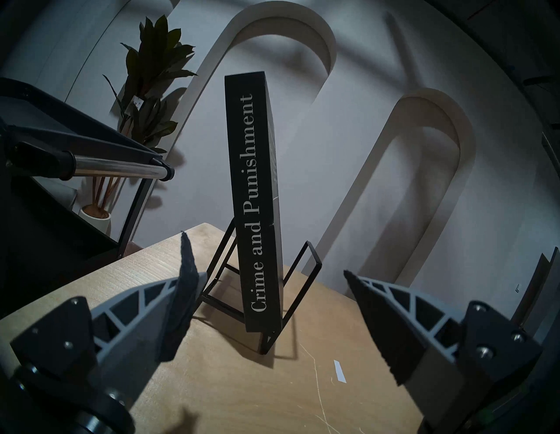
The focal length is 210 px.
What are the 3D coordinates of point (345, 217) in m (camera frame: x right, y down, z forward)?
(0.532, 0.008, 1.631)

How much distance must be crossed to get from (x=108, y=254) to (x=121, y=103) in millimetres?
1291

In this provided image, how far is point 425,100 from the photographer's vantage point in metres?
1.521

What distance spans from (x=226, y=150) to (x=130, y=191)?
0.754 meters

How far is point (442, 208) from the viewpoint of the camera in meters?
1.553

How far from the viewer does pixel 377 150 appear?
5.159ft

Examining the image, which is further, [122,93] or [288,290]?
[122,93]

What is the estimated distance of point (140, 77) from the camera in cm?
114.9

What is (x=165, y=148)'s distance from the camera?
4.927 ft

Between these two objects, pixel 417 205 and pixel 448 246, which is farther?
pixel 417 205

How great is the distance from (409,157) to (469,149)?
0.518 metres

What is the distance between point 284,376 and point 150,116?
1586 mm

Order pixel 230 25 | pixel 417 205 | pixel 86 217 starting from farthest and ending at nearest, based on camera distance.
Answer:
pixel 417 205 > pixel 230 25 > pixel 86 217

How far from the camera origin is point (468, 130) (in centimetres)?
140.5

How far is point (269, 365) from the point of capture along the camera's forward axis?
0.244m

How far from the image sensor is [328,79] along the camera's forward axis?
1.327 m

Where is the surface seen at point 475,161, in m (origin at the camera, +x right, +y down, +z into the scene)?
(1.528, -0.421, 1.387)

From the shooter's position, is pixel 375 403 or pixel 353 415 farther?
pixel 375 403

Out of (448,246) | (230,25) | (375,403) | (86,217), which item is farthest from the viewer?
(448,246)

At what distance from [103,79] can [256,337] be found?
2.334 m

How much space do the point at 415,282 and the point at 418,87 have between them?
142.7 centimetres

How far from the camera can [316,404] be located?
0.702 ft

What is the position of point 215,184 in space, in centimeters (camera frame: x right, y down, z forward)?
(-46.6, -24.7, 160.1)
